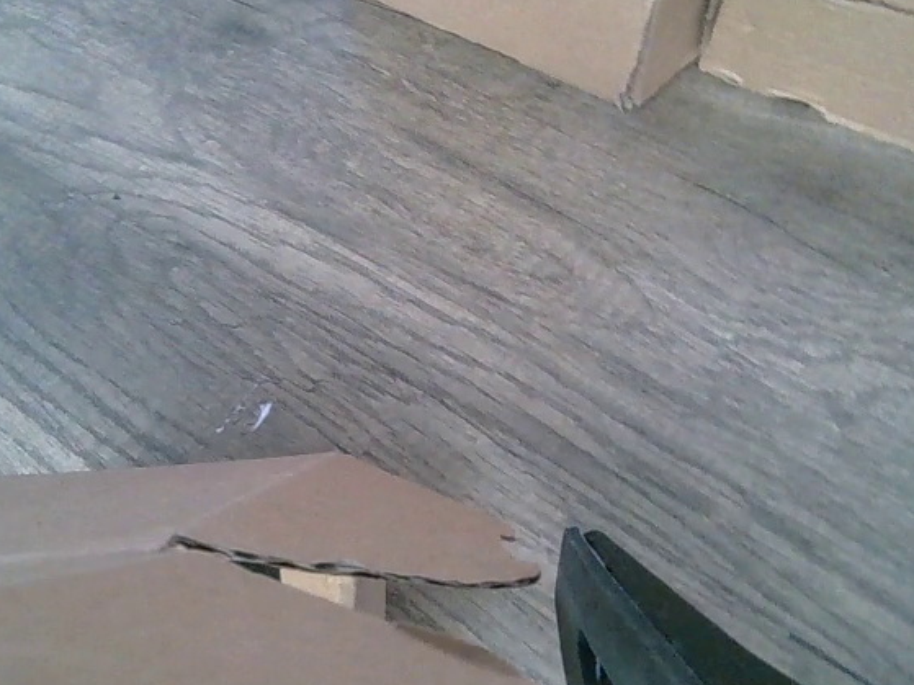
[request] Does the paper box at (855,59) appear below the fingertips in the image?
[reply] No.
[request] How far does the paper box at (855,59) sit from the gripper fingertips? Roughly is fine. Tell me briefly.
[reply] Roughly 274 millimetres.
